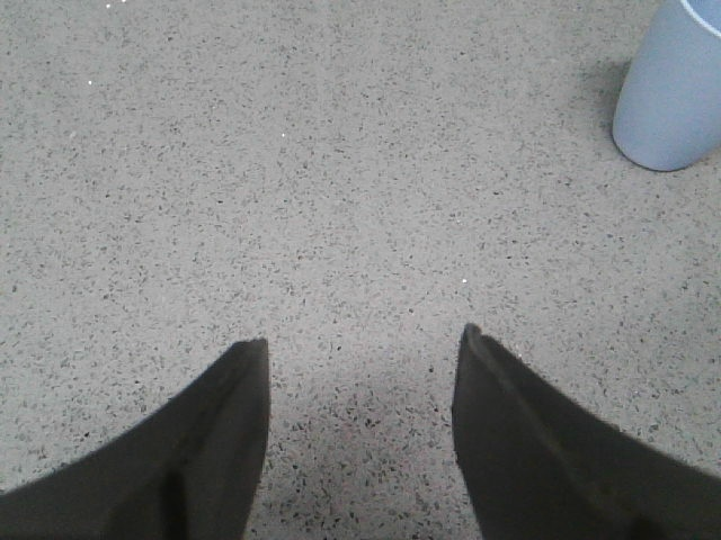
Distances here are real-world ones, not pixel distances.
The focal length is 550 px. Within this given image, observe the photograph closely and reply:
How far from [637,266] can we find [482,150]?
0.11m

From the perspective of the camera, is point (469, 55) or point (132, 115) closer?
point (132, 115)

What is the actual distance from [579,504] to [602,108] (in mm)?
350

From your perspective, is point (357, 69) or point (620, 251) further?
point (357, 69)

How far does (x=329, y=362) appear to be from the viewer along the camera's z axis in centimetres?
28.0

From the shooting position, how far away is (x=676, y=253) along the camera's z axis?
0.32 metres

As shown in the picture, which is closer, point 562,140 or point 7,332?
point 7,332

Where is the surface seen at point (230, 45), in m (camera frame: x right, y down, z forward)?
(-0.092, -0.140, 0.389)

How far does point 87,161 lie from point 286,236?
0.13 m

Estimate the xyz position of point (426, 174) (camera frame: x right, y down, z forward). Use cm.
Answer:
(4.0, -4.3, 33.9)

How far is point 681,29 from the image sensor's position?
0.864 ft

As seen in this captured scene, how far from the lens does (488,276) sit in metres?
0.31

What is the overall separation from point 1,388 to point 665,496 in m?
0.30

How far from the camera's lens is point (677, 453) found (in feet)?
0.86

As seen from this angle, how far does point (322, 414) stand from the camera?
26.8 cm

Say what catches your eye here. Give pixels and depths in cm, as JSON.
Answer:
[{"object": "blue cup", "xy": [675, 95], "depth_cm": 28.6}]

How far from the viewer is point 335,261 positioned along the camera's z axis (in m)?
0.31

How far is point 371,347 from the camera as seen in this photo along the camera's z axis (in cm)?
28.5
